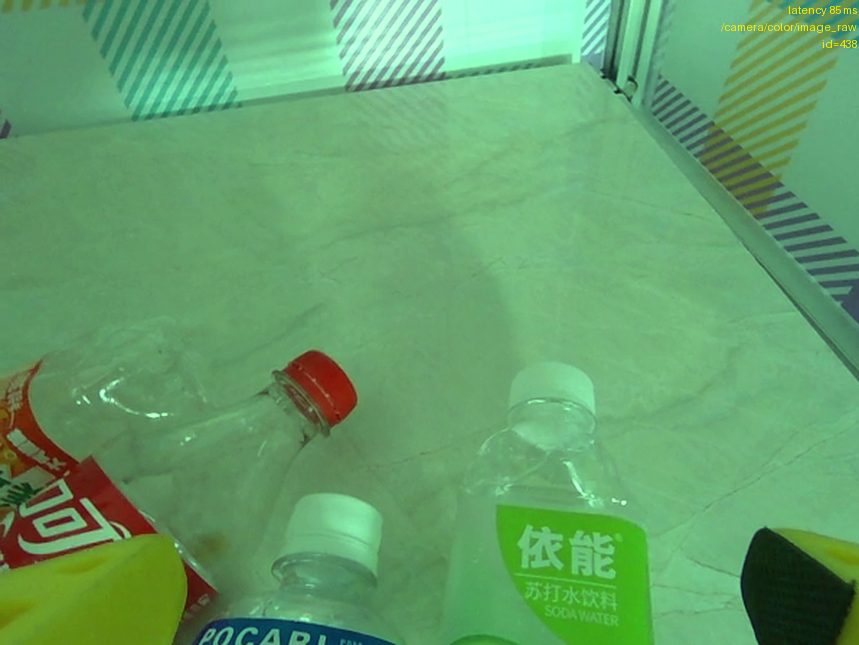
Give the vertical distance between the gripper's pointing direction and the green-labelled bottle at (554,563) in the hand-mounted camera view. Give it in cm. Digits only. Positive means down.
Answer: +4.6
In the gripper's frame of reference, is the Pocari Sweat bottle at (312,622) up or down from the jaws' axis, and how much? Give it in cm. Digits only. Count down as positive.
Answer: +5.2
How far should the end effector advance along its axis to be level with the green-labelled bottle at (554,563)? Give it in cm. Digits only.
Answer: 4.3
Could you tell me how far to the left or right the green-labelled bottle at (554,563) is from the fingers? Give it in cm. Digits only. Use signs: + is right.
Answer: +2.5
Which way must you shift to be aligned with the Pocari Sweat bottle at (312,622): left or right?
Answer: left
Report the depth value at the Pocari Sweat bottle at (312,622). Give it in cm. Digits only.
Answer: 14.2
